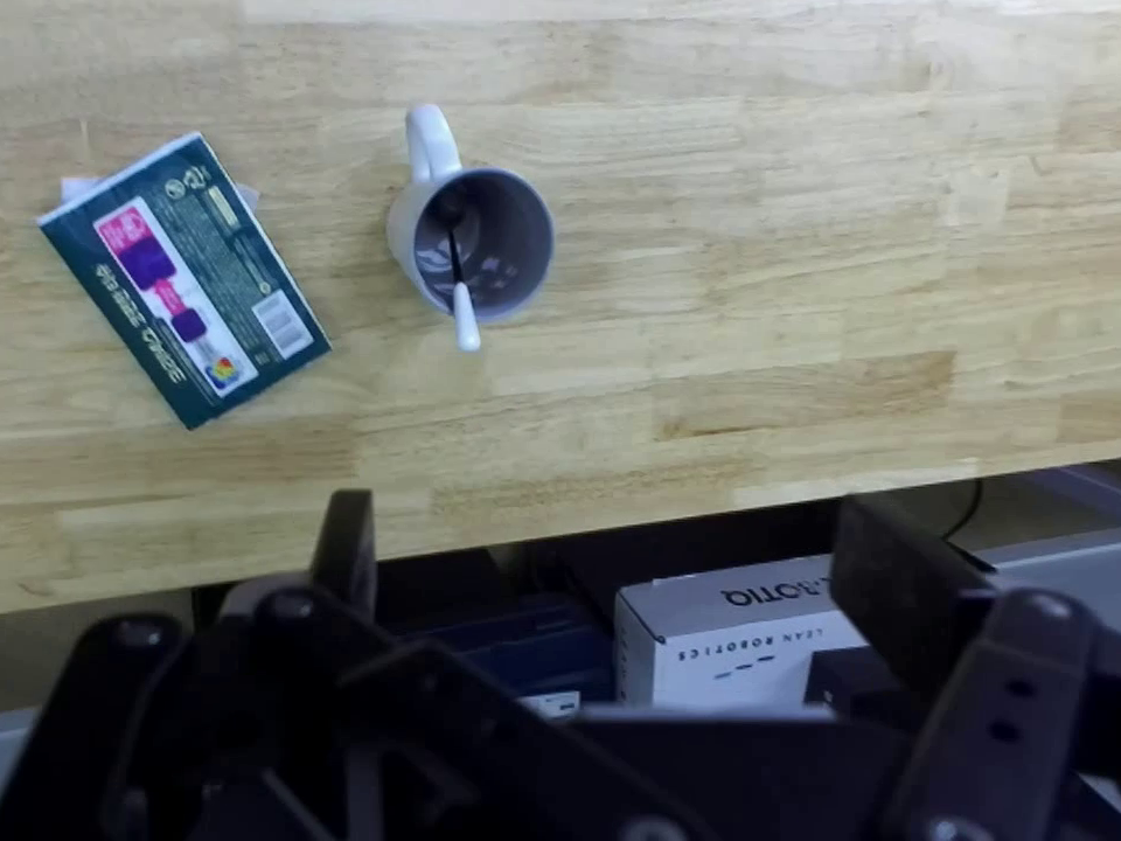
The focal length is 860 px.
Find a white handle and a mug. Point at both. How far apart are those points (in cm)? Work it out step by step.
White handle: pixel (430, 138), depth ≈ 46.8 cm
Mug: pixel (493, 252), depth ≈ 57.2 cm
Gap across the image ≈ 5.8 cm
Depth gap = 57.2 - 46.8 = 10.4 cm
Distance = sqrt(gap across the image^2 + depth gap^2) = sqrt(5.8^2 + 10.4^2) = 11.9 cm
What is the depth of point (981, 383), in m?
0.736
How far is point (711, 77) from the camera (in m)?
0.601
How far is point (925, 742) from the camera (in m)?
0.080
